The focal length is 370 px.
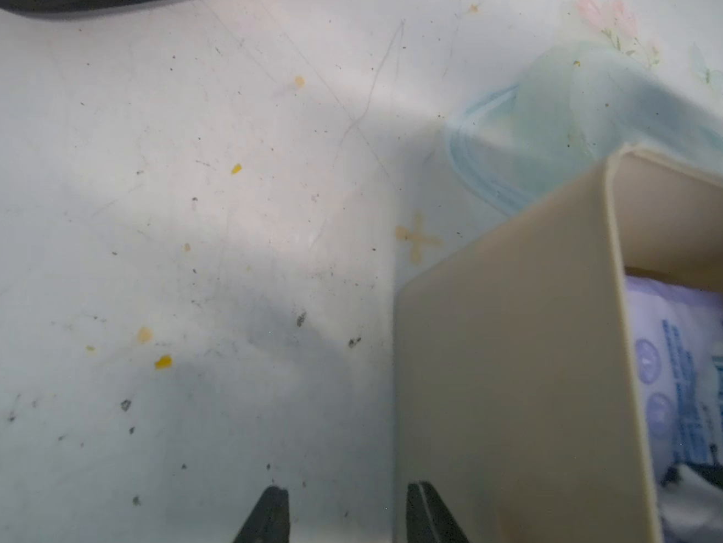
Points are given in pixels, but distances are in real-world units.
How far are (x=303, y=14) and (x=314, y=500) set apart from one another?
18.8 cm

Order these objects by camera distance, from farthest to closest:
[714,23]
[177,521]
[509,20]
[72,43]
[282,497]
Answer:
[714,23] → [509,20] → [72,43] → [177,521] → [282,497]

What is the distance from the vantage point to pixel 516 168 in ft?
0.66

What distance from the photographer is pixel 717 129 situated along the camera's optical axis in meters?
0.29

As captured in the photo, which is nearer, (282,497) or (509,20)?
(282,497)

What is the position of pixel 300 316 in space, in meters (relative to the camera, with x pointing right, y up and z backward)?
(-0.023, -0.016, -0.137)

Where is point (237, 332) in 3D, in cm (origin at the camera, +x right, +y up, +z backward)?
(-4.4, -2.0, -12.7)

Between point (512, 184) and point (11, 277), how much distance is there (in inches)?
8.18

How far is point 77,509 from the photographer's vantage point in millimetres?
100

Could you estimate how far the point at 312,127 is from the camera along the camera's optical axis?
157mm

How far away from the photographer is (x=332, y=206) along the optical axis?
0.500 ft

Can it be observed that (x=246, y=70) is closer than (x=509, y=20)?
Yes

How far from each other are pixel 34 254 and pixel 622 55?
35.0 centimetres

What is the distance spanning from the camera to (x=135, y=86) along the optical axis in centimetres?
13.3

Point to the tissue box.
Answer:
[517,354]

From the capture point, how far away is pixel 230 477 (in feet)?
0.38

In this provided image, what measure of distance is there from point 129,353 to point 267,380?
0.04 m

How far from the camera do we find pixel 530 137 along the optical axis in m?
0.21
